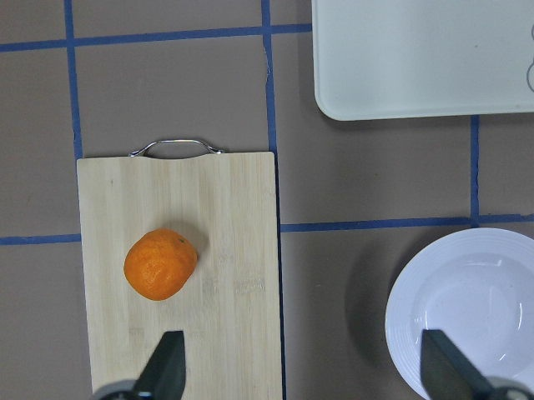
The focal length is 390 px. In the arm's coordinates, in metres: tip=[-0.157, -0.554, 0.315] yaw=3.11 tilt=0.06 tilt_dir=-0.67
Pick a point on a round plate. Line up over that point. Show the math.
Round plate: pixel (465, 287)
Spot straight below the gripper: (291, 228)
Error right in the picture ≈ 0.212 m
Error up in the picture ≈ -0.072 m
Picture right, in the arm's axes = (cos(yaw), sin(yaw)) = (cos(3.11), sin(3.11)) = (-1.000, 0.032)
Picture up, in the arm's axes = (-sin(yaw), cos(yaw)) = (-0.032, -1.000)
Move = error right * picture right + error up * picture up = 0.212 * (-1.000, 0.032) + (-0.072) * (-0.032, -1.000) = (-0.210, 0.079) m
Goal = tip + move = (-0.157, -0.554) + (-0.210, 0.079) = (-0.367, -0.475) m
Distance to move = sqrt((-0.210)^2 + 0.079^2) = 0.224 m
Lined up before moving (within 0.02 m)? 0.224 >= 0.02, so no
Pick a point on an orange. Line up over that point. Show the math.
Orange: pixel (160, 262)
Spot straight below the gripper: (291, 228)
Error right in the picture ≈ -0.143 m
Error up in the picture ≈ -0.026 m
Picture right, in the arm's axes = (cos(yaw), sin(yaw)) = (cos(3.11), sin(3.11)) = (-1.000, 0.032)
Picture up, in the arm's axes = (-sin(yaw), cos(yaw)) = (-0.032, -1.000)
Move = error right * picture right + error up * picture up = -0.143 * (-1.000, 0.032) + (-0.026) * (-0.032, -1.000) = (0.144, 0.021) m
Goal = tip + move = (-0.157, -0.554) + (0.144, 0.021) = (-0.013, -0.533) m
Distance to move = sqrt(0.144^2 + 0.021^2) = 0.146 m
Lined up before moving (within 0.02 m)? 0.146 >= 0.02, so no
